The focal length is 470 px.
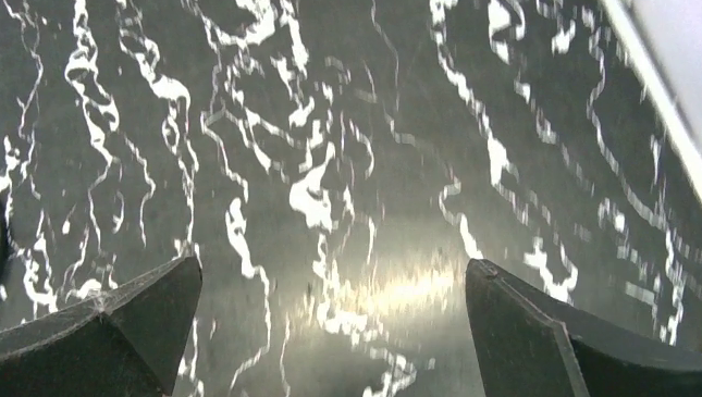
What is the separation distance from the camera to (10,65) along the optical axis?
0.371m

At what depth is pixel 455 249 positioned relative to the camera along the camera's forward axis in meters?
0.298

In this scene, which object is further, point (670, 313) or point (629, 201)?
point (629, 201)

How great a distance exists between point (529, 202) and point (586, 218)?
0.118 ft

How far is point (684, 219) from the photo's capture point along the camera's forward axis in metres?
0.290

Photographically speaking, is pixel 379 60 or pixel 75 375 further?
pixel 379 60

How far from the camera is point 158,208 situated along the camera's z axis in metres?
0.326

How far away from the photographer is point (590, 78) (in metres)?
0.322

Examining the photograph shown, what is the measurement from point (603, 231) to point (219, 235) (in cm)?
24.8

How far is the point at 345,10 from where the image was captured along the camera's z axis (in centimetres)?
35.5

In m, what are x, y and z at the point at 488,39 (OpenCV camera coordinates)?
(0.098, -0.113, 0.338)

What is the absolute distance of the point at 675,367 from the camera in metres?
0.060

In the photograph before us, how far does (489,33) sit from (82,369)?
33.0cm

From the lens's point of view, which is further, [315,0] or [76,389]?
[315,0]

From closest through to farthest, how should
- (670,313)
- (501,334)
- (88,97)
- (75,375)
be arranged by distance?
(75,375)
(501,334)
(670,313)
(88,97)

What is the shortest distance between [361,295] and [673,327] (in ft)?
0.611

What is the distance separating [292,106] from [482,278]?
23.9 centimetres

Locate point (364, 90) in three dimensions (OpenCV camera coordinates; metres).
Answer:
(0.009, -0.076, 0.336)

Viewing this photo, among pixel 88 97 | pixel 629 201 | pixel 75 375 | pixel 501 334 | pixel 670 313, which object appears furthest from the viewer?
pixel 88 97

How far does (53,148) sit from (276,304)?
0.206 m

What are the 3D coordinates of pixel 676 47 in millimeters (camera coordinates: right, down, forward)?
(220, -102, 317)

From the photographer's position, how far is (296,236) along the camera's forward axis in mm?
311

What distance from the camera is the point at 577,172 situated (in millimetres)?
305
